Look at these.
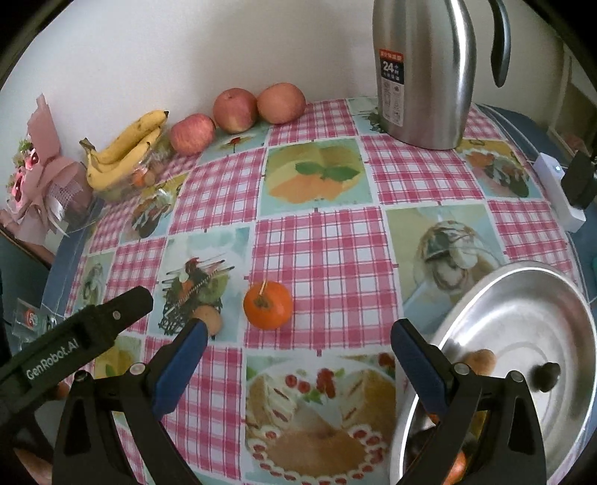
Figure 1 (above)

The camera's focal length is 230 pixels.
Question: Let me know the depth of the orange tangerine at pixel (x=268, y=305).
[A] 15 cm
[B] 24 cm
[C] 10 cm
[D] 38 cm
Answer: [A] 15 cm

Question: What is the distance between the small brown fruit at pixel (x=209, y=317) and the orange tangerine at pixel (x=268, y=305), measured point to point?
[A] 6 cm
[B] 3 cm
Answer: [A] 6 cm

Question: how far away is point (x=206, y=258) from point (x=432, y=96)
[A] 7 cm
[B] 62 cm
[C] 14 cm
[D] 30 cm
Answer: [D] 30 cm

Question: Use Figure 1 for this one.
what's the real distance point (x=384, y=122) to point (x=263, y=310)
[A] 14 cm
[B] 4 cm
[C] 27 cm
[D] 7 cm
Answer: [C] 27 cm

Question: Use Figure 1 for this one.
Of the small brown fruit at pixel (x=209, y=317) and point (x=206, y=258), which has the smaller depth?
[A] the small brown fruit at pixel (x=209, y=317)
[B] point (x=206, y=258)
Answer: [A] the small brown fruit at pixel (x=209, y=317)

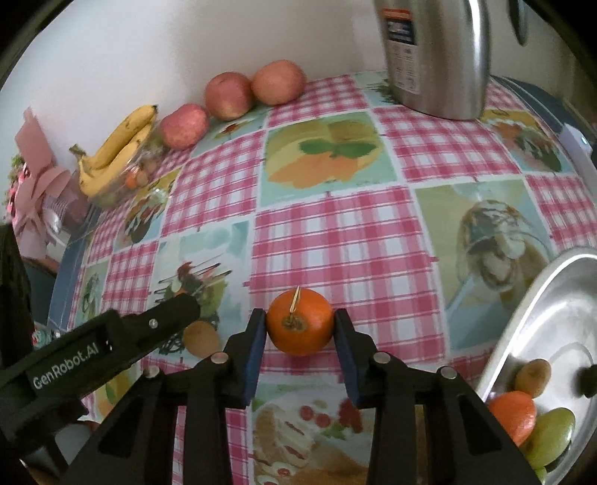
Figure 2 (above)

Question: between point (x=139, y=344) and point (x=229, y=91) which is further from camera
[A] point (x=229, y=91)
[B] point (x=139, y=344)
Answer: [A] point (x=229, y=91)

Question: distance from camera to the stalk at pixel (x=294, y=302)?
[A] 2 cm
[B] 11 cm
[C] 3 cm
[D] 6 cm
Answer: [B] 11 cm

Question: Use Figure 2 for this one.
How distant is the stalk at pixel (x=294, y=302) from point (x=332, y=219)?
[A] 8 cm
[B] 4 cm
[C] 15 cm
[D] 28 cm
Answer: [A] 8 cm

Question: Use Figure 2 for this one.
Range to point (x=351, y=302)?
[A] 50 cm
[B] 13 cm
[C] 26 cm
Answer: [B] 13 cm

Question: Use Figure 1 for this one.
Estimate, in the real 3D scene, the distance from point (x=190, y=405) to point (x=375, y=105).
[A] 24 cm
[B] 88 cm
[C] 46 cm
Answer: [C] 46 cm

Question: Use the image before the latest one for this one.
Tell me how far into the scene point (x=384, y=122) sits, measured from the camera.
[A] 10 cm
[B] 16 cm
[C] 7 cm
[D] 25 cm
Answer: [D] 25 cm

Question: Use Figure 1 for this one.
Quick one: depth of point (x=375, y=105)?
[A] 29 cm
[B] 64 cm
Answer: [A] 29 cm

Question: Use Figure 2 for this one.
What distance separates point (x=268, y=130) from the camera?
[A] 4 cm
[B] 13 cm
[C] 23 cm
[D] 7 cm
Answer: [C] 23 cm

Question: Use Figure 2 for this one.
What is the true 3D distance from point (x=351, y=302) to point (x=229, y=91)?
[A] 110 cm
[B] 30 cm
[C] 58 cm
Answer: [B] 30 cm

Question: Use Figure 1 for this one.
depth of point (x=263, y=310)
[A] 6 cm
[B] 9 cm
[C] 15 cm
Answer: [C] 15 cm

